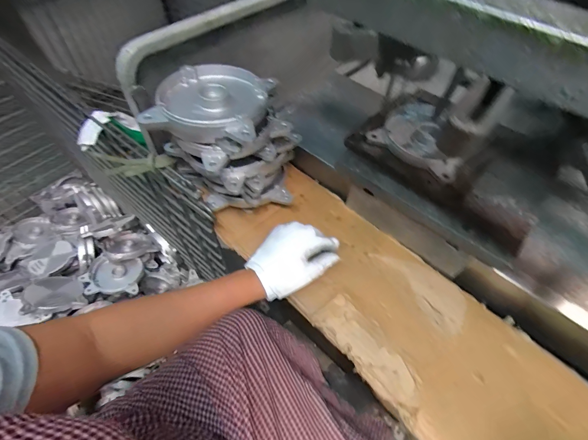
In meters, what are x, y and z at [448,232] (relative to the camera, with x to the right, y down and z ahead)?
(0.215, 0.017, 0.426)

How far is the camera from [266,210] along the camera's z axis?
53.8 cm

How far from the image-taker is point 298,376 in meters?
0.55

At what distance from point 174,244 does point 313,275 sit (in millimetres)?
581

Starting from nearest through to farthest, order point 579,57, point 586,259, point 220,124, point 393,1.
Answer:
point 579,57 → point 393,1 → point 220,124 → point 586,259

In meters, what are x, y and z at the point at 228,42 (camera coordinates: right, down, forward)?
(-0.115, -0.312, 0.536)

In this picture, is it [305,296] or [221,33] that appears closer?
[305,296]

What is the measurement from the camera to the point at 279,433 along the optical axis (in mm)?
460

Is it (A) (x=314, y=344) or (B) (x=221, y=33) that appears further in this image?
(A) (x=314, y=344)

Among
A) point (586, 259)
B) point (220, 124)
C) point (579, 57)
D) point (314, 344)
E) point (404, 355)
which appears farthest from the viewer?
point (314, 344)

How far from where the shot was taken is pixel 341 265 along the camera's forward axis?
48.6 centimetres

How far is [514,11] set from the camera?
207mm

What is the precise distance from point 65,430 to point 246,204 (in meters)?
0.35

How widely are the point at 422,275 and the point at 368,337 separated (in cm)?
14.1

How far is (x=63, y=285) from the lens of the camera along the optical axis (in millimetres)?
886

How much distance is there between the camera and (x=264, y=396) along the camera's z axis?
1.602 feet

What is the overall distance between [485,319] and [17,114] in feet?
4.47

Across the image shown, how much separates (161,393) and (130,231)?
702 millimetres

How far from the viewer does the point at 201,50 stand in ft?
1.67

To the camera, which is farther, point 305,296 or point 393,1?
point 305,296

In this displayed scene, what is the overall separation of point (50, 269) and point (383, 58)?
116.1 cm

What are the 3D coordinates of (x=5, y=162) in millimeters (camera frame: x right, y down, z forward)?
(-989, -198, 1044)

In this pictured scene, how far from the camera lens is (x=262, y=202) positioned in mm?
524
